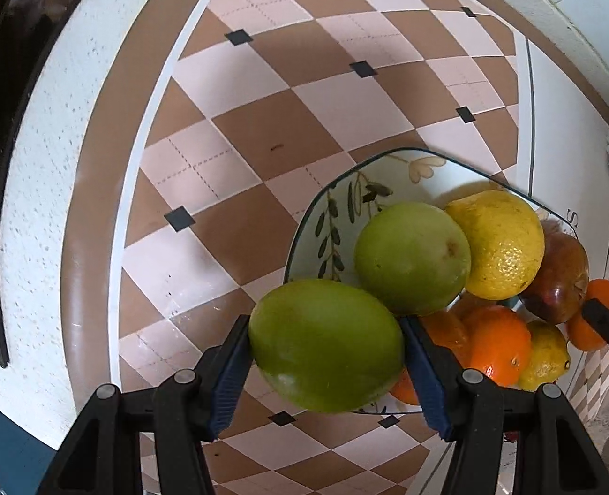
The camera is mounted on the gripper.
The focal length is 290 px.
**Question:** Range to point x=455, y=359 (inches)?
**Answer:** 3.1 inches

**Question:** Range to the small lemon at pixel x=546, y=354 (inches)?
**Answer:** 5.6 inches

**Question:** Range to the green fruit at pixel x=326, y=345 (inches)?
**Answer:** 3.4 inches

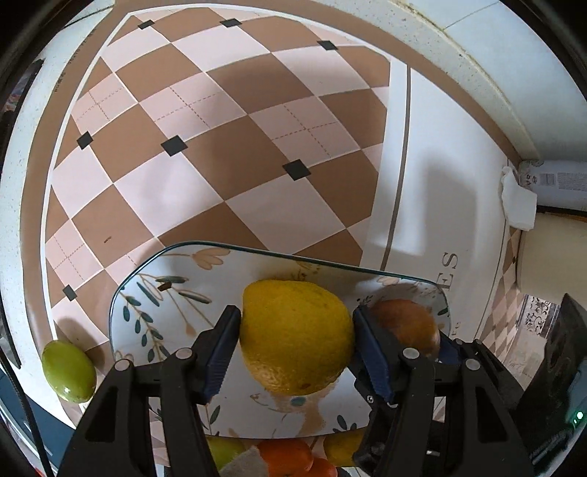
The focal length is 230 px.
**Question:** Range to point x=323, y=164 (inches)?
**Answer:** 5.7 inches

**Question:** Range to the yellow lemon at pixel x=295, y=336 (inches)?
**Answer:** 3.6 inches

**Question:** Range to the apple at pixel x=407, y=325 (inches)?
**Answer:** 4.7 inches

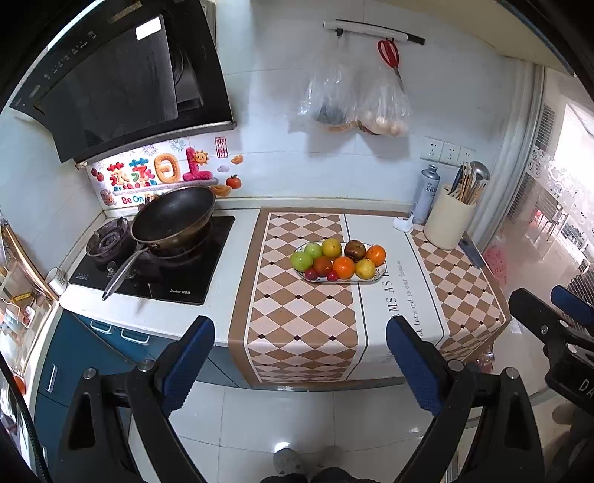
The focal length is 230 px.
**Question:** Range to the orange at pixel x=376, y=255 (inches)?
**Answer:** 24.8 inches

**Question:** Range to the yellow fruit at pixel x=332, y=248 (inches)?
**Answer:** 25.4 inches

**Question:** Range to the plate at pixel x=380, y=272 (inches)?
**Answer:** 24.9 inches

